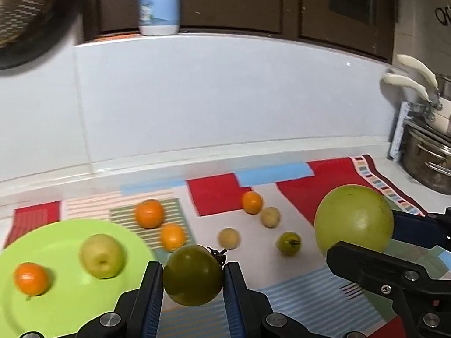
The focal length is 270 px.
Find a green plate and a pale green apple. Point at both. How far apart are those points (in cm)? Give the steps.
Green plate: at (77, 297), depth ≈ 25.9 cm
Pale green apple: at (102, 254), depth ≈ 26.5 cm
Offset across the image ≈ 5.8 cm
Depth offset = 26.5 - 25.9 = 0.6 cm
Total distance = sqrt(offset across the image^2 + depth offset^2) = sqrt(5.8^2 + 0.6^2) = 5.8 cm
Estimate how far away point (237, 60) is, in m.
0.380
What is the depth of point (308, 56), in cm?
40.3
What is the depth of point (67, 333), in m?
0.221
